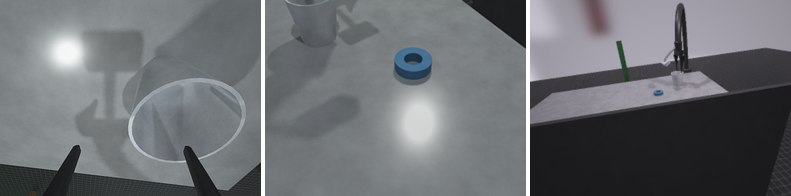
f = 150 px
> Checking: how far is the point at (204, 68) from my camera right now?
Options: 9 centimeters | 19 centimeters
19 centimeters
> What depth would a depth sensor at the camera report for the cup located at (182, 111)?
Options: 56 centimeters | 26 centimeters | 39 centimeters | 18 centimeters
18 centimeters
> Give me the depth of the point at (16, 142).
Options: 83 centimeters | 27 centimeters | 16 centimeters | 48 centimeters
27 centimeters
